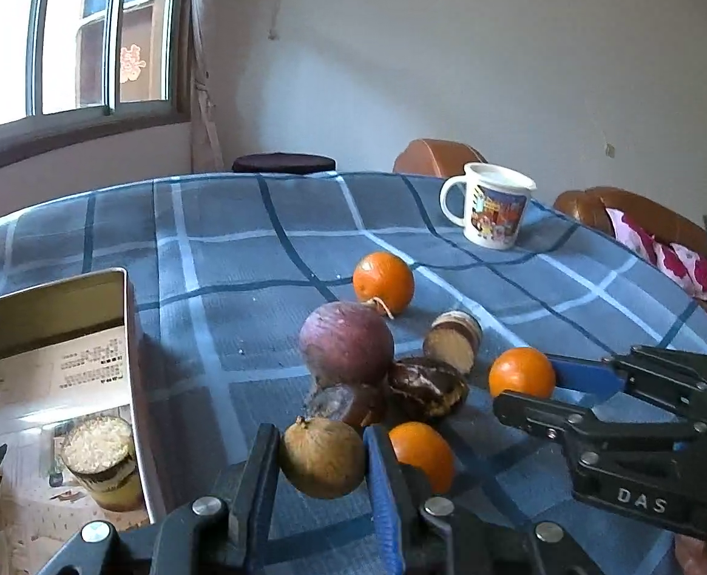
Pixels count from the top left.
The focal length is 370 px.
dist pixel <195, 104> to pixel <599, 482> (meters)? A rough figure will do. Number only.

2.59

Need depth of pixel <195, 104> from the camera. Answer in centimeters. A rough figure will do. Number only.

208

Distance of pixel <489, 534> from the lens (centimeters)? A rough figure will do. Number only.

7

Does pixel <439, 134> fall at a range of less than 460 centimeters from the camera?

Yes

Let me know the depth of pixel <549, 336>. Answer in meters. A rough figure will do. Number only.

0.29

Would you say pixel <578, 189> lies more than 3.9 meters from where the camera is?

No

